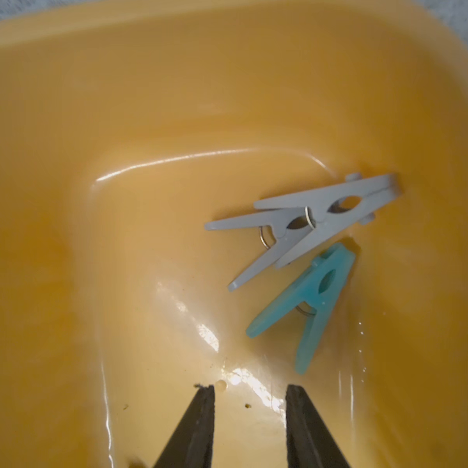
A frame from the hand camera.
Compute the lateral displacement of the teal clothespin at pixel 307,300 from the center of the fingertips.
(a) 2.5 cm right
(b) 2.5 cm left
a
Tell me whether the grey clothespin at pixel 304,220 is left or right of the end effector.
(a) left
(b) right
b
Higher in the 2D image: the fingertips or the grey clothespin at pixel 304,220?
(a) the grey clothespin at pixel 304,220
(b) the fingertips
a
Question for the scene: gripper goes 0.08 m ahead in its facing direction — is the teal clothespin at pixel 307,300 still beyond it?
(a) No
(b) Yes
a
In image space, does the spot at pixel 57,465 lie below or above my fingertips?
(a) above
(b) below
b
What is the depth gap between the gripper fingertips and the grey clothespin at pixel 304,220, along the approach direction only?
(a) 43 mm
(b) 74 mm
a
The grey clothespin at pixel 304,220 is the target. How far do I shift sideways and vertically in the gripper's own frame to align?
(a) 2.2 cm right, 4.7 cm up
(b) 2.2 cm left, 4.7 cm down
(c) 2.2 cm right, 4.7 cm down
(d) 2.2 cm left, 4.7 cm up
a
